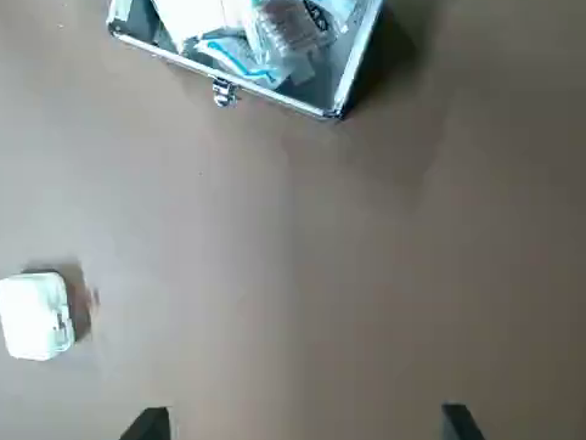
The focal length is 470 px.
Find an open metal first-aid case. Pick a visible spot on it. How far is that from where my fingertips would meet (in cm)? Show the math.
Where the fingertips would meet: at (310, 411), depth: about 15.6 cm
Open metal first-aid case: at (248, 24), depth: about 51.5 cm
Ahead = object depth - fingertip depth = 51.5 - 15.6 = 35.9 cm
Right of the fingertips: about -8.7 cm
Down from the fingertips: about -29.8 cm
Straight-line distance = sqrt(ahead^2 + right^2 + down^2) = sqrt(35.9^2 + (-8.7)^2 + (-29.8)^2) = 47.5 cm
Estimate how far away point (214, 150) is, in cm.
60.5
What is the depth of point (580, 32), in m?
0.57
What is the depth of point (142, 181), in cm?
61.4
